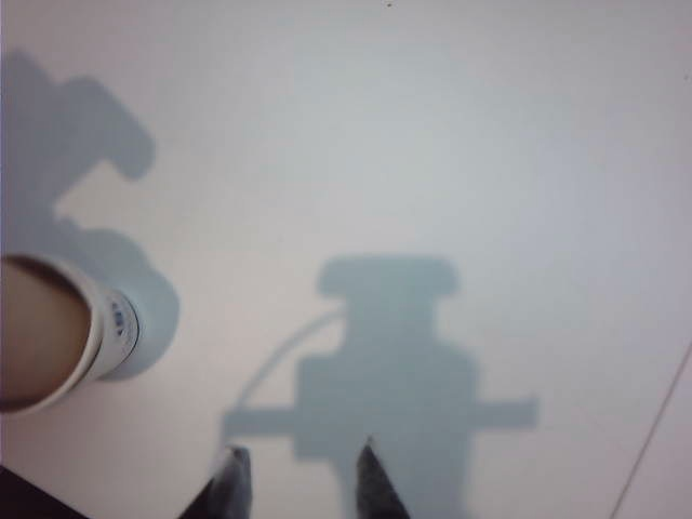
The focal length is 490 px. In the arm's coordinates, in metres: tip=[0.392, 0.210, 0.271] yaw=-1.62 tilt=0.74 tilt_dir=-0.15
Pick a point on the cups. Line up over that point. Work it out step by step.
Cups: pixel (109, 325)
Where the gripper would land: (310, 379)
Offset right in the image ≈ -0.101 m
Offset up in the image ≈ 0.029 m
Image right, in the arm's axes = (cos(yaw), sin(yaw)) = (cos(-1.62), sin(-1.62)) = (-0.049, -0.999)
Image up, in the arm's axes = (-sin(yaw), cos(yaw)) = (0.999, -0.049)
Move = offset right × image right + offset up × image up = -0.101 × (-0.049, -0.999) + 0.029 × (0.999, -0.049) = (0.034, 0.099) m
Target = tip + move = (0.392, 0.210) + (0.034, 0.099) = (0.426, 0.309) m
Distance to move = √(0.034² + 0.099²) = 0.105 m
Already lined up (within 0.02 m)? 0.105 ≥ 0.02, so no
